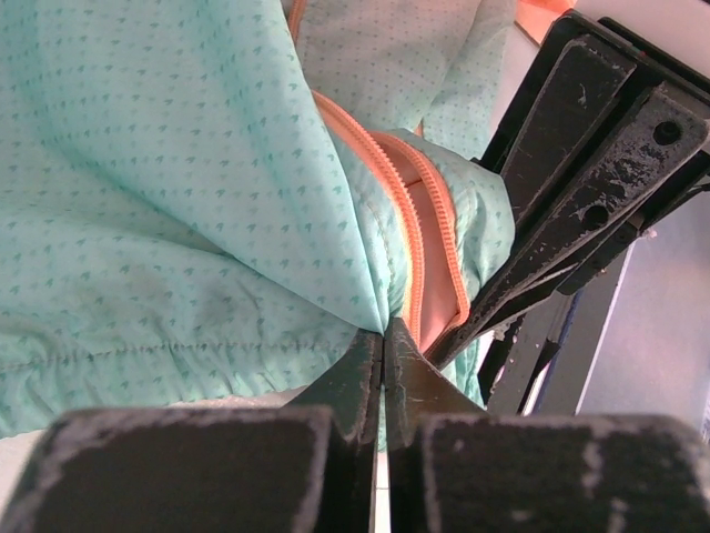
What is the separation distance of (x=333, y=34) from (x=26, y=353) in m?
0.212

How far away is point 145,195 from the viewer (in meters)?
0.157

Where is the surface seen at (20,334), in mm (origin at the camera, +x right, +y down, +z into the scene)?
(-109, 22, 163)

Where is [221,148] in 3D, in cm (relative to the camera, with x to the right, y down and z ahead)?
(-3.9, -3.5, 14.5)

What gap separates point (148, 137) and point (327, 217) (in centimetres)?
7.0

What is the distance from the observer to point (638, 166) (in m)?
0.144

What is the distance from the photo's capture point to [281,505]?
0.031m

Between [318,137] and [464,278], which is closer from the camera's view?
[318,137]

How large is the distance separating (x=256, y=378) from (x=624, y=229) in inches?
5.86

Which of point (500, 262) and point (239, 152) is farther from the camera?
point (500, 262)

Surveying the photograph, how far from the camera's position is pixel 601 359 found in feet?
1.562

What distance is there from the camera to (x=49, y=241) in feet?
0.530

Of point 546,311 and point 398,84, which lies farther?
point 546,311

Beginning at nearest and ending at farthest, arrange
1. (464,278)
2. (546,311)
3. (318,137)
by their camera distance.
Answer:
(318,137)
(464,278)
(546,311)

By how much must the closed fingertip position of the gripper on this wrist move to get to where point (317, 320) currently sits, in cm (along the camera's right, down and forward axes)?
(-2.0, -0.1, 0.5)

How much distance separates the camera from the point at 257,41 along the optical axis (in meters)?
0.135

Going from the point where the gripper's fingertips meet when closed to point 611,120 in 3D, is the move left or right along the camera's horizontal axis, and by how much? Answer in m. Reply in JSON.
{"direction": "right", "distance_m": 0.074}

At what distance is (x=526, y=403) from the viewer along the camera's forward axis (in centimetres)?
39.5

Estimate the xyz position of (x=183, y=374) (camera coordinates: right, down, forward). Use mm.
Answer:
(-59, 38, 171)

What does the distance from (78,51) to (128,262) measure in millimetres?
71

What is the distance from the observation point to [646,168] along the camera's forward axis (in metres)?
0.143

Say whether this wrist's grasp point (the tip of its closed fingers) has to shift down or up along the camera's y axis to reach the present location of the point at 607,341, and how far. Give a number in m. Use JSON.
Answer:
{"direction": "down", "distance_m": 0.061}

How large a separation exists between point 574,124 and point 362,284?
0.090m

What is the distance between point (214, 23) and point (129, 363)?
0.374 feet

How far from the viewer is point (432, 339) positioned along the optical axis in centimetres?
15.5

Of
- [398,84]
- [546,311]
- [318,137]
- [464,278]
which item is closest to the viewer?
[318,137]

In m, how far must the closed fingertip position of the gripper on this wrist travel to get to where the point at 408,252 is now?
0.026
